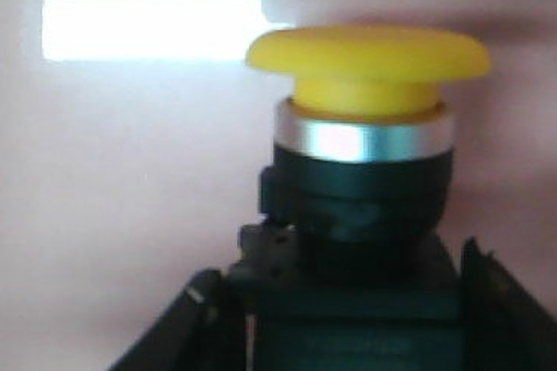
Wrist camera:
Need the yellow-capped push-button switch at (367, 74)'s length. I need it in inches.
About 1.2 inches.
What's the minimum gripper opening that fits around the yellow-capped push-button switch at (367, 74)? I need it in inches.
Around 0.6 inches, I'd say.
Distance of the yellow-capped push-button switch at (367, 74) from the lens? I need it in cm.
10.1 centimeters, roughly.
